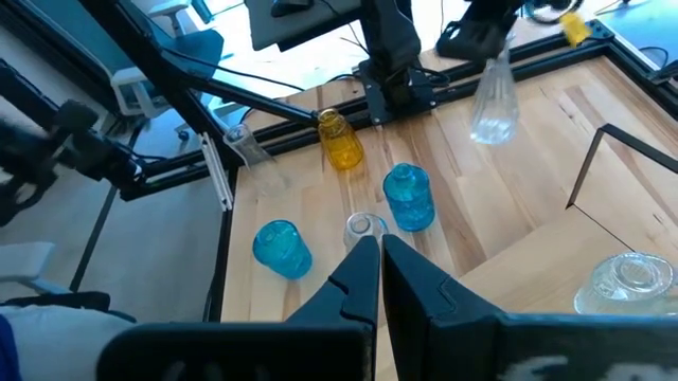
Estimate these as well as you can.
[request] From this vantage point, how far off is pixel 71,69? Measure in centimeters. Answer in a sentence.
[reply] Along the camera's viewing axis, pixel 71,69 is 247.8cm out.
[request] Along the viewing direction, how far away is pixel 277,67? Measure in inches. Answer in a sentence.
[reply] The distance between the lens and pixel 277,67 is 93.1in.
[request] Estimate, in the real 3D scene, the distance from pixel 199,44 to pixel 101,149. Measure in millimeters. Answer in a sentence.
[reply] Taking depth into account, pixel 199,44 and pixel 101,149 are 1485mm apart.
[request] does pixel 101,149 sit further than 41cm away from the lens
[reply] Yes.
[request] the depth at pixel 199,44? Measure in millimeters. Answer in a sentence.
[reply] The camera is separated from pixel 199,44 by 1918mm.
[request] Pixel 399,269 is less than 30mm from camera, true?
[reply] No.
